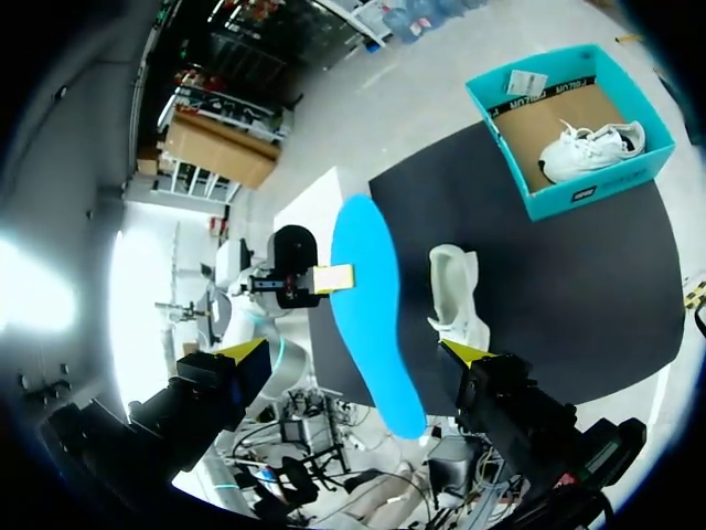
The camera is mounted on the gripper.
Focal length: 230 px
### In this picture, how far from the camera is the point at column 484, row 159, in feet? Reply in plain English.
About 1.5 ft.

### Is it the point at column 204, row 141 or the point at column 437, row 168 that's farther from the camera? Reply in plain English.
The point at column 204, row 141 is the farther one.

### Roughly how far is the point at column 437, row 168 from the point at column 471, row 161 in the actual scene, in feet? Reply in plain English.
About 0.3 ft, straight-line.

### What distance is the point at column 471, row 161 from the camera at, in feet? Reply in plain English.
Maybe 1.6 ft.

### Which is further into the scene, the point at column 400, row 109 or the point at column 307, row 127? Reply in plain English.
The farther one is the point at column 307, row 127.

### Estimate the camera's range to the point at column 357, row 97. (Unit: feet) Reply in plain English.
Estimated at 6.6 ft.

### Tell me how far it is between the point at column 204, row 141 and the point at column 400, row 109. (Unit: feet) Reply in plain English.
I'd say 8.5 ft.

